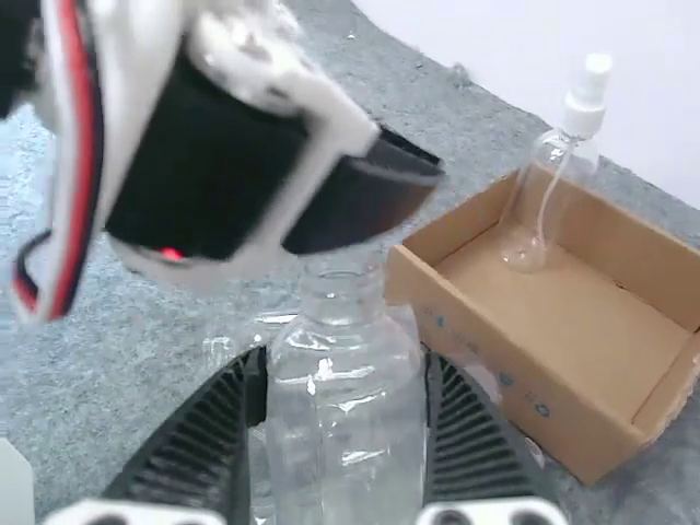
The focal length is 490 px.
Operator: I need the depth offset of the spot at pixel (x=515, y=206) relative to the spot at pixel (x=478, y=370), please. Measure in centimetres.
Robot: approx. 9 cm
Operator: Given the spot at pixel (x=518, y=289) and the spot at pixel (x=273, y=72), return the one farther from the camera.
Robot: the spot at pixel (x=518, y=289)
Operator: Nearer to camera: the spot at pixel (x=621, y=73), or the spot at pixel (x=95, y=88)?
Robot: the spot at pixel (x=95, y=88)
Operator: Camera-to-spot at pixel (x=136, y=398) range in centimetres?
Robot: approx. 26 cm
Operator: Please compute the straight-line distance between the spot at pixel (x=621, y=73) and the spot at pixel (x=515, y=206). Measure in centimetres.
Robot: approx. 20 cm
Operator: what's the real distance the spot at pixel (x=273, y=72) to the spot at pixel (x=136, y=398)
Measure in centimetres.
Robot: approx. 24 cm
